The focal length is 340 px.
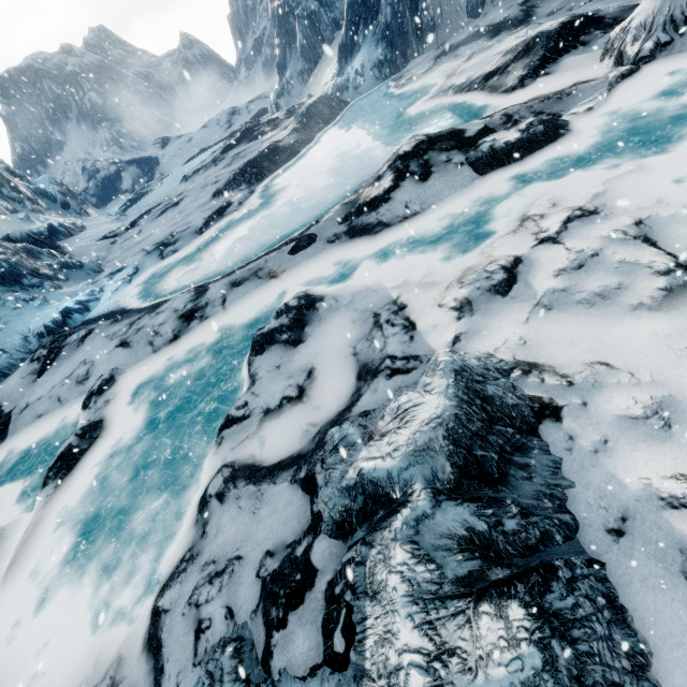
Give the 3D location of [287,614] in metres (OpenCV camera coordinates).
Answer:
(-0.44, 2.10, 2.66)

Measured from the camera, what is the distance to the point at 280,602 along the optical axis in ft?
8.95

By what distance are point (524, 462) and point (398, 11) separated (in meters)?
29.0

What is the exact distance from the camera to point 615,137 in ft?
22.1

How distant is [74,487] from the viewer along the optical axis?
6.29 meters

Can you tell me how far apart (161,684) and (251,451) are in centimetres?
239

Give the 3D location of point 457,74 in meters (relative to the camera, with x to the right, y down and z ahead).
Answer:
(4.65, -10.93, 13.96)

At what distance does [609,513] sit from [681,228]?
12.7ft

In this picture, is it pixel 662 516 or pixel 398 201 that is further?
pixel 398 201

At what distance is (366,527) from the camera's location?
276 cm

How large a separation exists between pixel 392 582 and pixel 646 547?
6.22 ft

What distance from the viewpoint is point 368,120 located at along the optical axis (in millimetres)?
17797

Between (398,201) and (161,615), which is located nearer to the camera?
(161,615)

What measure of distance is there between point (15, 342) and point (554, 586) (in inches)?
685

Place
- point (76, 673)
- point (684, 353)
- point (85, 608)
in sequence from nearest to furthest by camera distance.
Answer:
1. point (684, 353)
2. point (76, 673)
3. point (85, 608)

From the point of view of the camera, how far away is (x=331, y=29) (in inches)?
1271

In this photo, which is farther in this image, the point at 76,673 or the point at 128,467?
the point at 128,467

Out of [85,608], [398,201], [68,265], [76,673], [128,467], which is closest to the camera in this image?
[76,673]

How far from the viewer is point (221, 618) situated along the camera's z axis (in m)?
3.04

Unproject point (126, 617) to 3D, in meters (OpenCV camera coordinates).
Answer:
(-2.62, 3.30, 4.13)

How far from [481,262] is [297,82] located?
37.3m

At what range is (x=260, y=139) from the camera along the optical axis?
25.8m

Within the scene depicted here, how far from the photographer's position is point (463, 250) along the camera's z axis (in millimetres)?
6352
